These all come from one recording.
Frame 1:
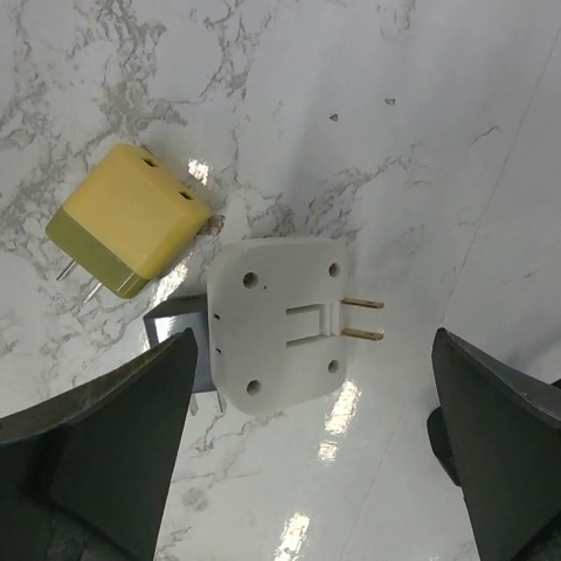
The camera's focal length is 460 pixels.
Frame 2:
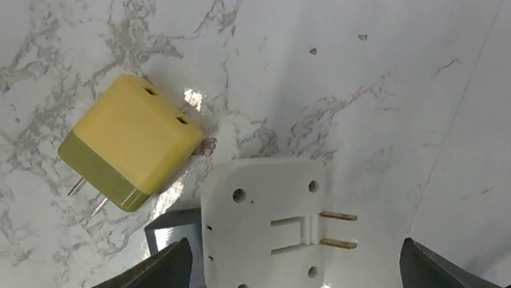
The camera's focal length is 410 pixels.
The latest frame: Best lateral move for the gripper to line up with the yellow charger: left.
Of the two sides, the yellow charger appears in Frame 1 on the left.
